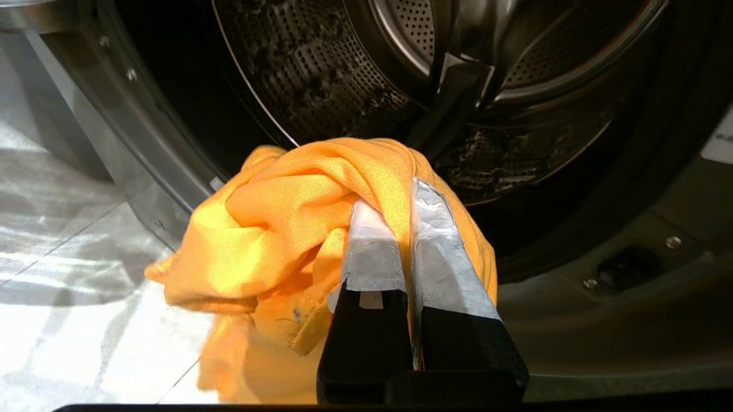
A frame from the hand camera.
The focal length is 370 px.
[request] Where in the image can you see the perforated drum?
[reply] column 355, row 75
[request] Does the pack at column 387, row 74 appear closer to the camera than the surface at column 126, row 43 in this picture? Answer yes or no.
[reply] No pack in view
